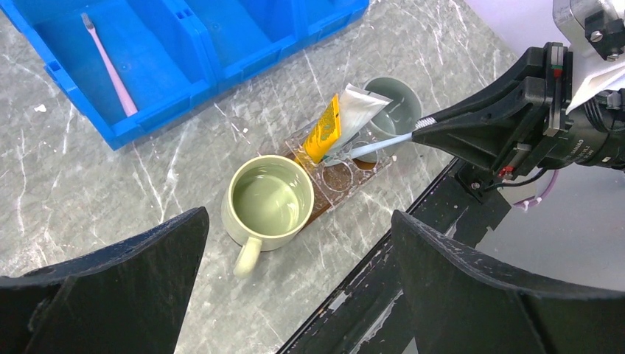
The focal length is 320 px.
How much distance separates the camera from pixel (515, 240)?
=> 542 millimeters or so.
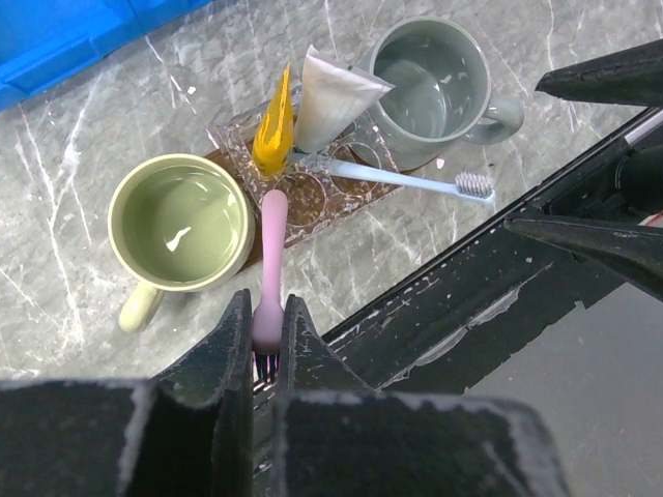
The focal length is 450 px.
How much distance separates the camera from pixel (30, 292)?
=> 368 millimeters or so.
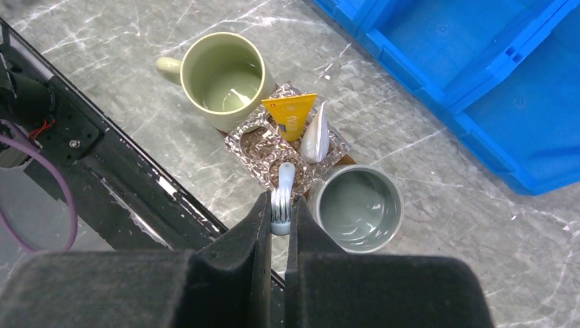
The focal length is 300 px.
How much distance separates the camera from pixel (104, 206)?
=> 412 millimeters or so.
